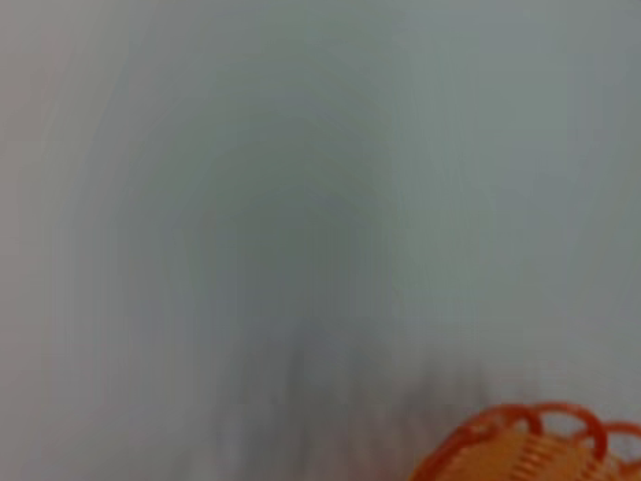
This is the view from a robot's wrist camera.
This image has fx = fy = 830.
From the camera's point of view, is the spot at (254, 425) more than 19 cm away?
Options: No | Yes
Yes

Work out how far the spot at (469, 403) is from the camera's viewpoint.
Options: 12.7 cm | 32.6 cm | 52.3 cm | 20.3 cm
32.6 cm

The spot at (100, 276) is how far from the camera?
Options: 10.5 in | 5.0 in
10.5 in

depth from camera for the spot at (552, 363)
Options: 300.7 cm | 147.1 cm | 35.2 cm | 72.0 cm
35.2 cm

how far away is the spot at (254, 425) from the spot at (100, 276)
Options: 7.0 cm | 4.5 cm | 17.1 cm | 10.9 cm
7.0 cm

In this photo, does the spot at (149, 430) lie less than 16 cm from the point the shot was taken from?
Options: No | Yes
No

